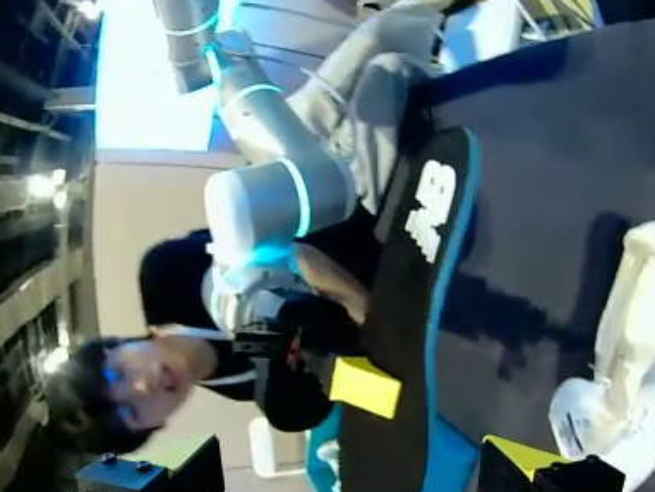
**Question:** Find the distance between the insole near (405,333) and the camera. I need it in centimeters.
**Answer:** 17.9 cm

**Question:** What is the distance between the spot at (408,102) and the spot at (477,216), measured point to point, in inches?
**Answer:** 14.8 in

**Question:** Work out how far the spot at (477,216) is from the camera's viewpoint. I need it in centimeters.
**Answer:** 54.4 cm

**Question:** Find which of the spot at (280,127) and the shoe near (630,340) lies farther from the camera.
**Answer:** The spot at (280,127)

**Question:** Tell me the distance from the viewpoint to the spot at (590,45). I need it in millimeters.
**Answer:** 340 mm

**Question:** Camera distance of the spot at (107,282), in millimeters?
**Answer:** 2107 mm

